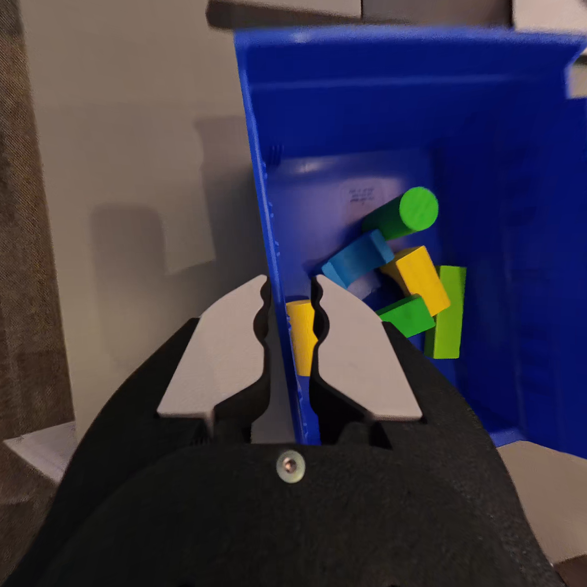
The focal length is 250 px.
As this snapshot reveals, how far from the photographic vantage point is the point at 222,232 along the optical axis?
21.5 cm

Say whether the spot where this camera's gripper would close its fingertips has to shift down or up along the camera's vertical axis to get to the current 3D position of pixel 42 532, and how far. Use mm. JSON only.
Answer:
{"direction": "down", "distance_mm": 50}

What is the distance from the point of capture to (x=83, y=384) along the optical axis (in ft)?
0.664

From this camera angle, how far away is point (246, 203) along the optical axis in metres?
0.217

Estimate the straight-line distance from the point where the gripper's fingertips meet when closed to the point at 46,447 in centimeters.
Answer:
52.4

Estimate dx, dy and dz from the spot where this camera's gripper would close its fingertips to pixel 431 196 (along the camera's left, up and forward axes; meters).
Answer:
(-0.102, 0.063, 0.035)

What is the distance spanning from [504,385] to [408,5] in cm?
36.8

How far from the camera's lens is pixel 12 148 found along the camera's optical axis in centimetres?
79.0

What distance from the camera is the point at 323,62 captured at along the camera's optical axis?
13.2cm

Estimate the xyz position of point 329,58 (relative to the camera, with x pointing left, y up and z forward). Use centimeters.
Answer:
(-1.9, 12.4, 13.0)

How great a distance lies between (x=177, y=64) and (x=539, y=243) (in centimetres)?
31.8

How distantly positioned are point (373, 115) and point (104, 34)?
0.218 metres

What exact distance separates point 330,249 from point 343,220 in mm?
30

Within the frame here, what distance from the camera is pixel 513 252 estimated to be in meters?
0.201

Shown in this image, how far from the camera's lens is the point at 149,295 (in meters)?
0.208

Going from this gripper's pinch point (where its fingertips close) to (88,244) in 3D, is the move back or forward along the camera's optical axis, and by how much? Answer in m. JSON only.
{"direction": "forward", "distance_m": 0.053}

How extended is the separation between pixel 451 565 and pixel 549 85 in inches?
10.52

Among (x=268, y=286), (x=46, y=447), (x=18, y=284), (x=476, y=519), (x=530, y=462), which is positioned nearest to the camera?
(x=476, y=519)

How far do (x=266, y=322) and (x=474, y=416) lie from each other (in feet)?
0.238

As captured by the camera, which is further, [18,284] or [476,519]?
[18,284]

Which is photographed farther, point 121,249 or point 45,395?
point 45,395

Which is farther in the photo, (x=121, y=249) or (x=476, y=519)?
(x=121, y=249)

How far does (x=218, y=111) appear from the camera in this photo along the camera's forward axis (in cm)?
20.9

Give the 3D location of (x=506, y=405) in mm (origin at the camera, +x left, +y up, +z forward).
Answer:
(-197, -104, 228)

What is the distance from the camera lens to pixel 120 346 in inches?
8.11

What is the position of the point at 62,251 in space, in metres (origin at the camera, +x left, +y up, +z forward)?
(0.183, 0.033, 0.195)

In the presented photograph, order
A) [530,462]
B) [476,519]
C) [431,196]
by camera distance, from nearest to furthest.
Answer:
[476,519], [431,196], [530,462]
